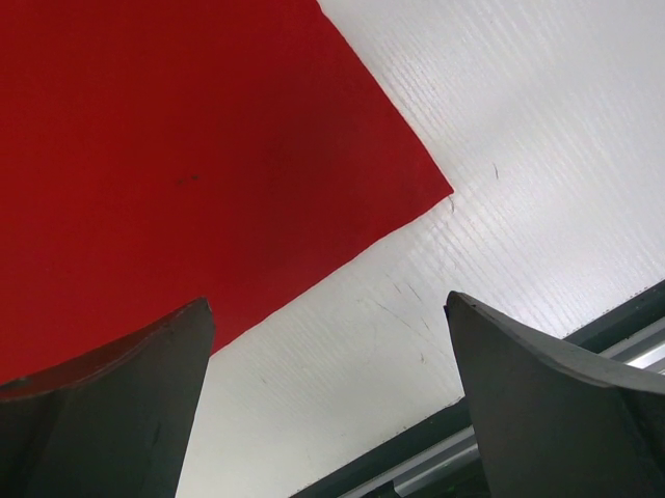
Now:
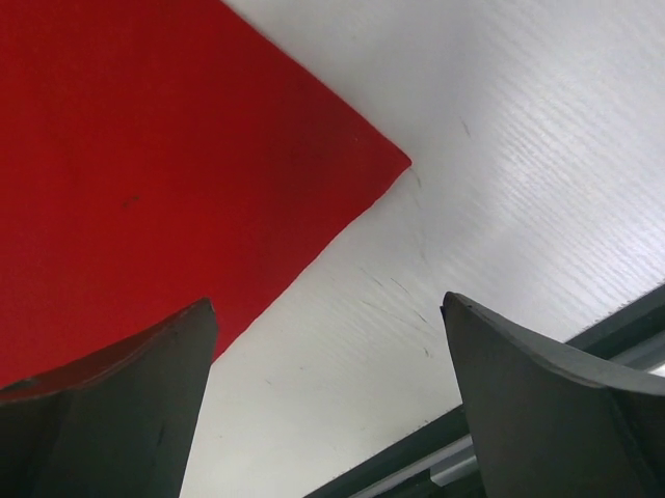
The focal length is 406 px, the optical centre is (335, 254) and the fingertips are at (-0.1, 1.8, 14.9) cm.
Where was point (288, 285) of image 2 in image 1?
[315, 284]
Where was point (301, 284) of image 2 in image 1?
[326, 284]
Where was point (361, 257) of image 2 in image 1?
[387, 264]
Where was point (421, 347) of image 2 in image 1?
[418, 352]
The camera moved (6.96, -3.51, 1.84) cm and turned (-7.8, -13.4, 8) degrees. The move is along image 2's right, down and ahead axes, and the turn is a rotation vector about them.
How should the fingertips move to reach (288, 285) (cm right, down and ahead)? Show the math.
Same point in image 1: (315, 284)
Lens distortion: small
With the camera's turn undone = (315, 284) rotated by (7.8, 13.4, -8) degrees = (411, 224)
Shift in x = 411 - 288 = 123 px
Pixels from centre = 411 - 335 = 76 px
Depth = (focal length * move right - pixels from centre * move ahead) / shift = (406 * 6.96 - 76 * 1.84) / 123 = (2825.76 - 139.84) / 123 = 2685.92 / 123 = 21.8 cm
Right of the camera = (x - centre x) * depth / focal length = (288 - 335) * 21.8 / 406 = -2.5 cm
Down from the camera = (y - centre y) * depth / focal length = (285 - 254) * 21.8 / 406 = 1.7 cm
From the fingertips = (right, down, depth) - fingertips = (-2.5, 1.7, 21.8) - (-0.1, 1.8, 14.9) = (-2.4, -0.1, 6.9) cm
Would the fingertips close on that exact spot? no
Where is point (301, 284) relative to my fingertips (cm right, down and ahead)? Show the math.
Same point in image 1: (326, 284)
Lens distortion: small
With the camera's turn undone = (326, 284) rotated by (7.8, 13.4, -8) degrees = (423, 223)
Shift in x = 423 - 301 = 122 px
Pixels from centre = 423 - 335 = 88 px
Depth = (focal length * move right - pixels from centre * move ahead) / shift = (406 * 6.96 - 88 * 1.84) / 122 = (2825.76 - 161.92) / 122 = 2663.84 / 122 = 21.8 cm
Right of the camera = (x - centre x) * depth / focal length = (301 - 335) * 21.8 / 406 = -1.8 cm
Down from the camera = (y - centre y) * depth / focal length = (284 - 254) * 21.8 / 406 = 1.6 cm
From the fingertips = (right, down, depth) - fingertips = (-1.8, 1.6, 21.8) - (-0.1, 1.8, 14.9) = (-1.7, -0.2, 6.9) cm
Would the fingertips close on that exact spot? no
